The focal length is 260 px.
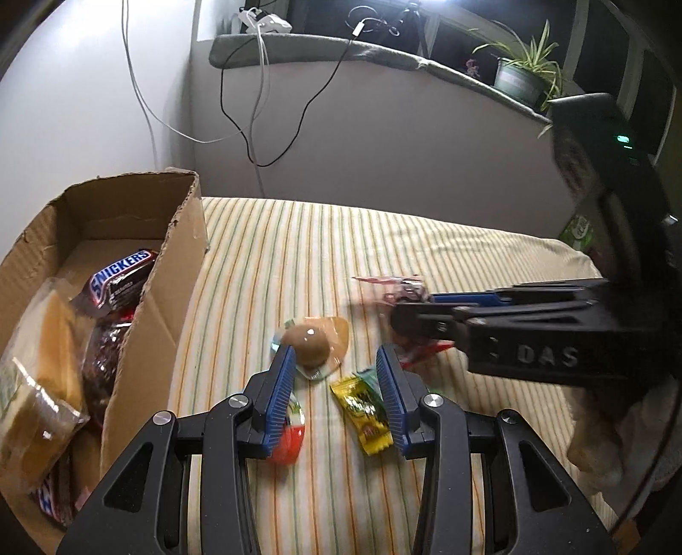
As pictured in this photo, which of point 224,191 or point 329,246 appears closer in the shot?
point 329,246

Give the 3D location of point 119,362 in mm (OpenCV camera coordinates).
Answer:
(-77, 28, 66)

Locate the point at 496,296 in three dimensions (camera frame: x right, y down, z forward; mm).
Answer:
(95, 8, 135)

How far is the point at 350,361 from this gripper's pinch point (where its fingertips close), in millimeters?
29

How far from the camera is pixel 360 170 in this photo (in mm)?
560

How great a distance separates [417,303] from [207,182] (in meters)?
0.603

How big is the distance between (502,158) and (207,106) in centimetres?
70.0

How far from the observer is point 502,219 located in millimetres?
655

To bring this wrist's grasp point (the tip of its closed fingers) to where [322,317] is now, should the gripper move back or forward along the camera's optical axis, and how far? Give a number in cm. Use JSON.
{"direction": "forward", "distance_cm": 3.7}

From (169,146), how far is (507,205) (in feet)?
2.802

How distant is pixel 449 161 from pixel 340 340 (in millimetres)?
564

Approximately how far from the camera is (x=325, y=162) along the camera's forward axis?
54.1 centimetres

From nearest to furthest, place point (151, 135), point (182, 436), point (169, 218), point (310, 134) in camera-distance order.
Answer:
point (182, 436), point (169, 218), point (151, 135), point (310, 134)

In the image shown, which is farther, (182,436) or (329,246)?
(329,246)

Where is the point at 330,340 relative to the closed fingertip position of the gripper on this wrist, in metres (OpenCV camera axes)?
(-0.003, -0.002, 0.023)

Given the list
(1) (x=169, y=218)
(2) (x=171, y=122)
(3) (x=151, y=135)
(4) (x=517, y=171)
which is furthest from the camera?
(4) (x=517, y=171)

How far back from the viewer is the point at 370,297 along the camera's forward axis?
7.49 inches

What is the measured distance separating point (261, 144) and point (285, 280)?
1.476 ft

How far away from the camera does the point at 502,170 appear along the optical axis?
537mm

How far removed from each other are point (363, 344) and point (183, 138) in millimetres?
560

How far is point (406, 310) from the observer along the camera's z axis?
141 mm

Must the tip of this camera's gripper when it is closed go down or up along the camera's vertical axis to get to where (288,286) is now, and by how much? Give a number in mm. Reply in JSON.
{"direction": "up", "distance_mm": 33}

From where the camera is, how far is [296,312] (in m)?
0.171

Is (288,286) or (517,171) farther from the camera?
(517,171)

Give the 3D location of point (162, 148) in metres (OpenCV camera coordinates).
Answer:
(-0.326, -0.254, 0.366)

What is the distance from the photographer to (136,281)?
0.409 ft

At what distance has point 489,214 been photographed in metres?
0.643
